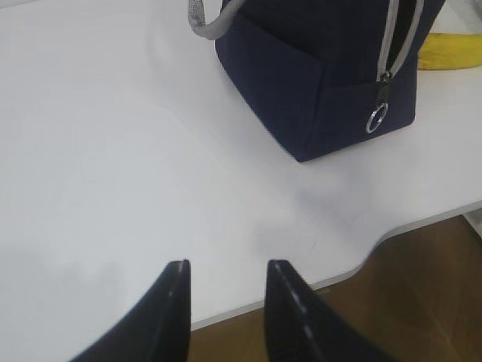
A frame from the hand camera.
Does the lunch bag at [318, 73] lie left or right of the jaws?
right
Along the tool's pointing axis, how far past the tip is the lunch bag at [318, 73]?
245 millimeters
